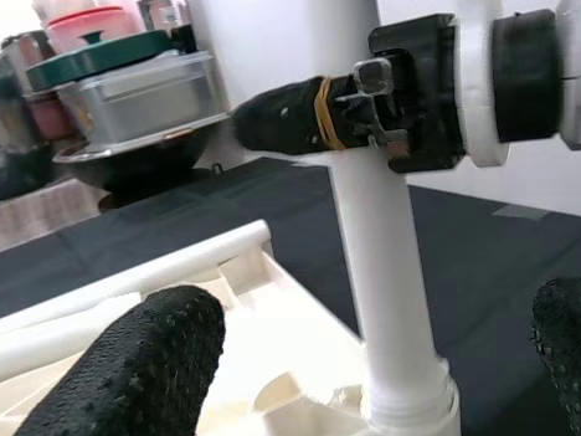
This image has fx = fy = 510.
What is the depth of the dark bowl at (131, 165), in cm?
93.4
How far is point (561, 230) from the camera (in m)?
0.495
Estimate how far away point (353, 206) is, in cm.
21.9
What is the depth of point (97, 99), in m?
0.885
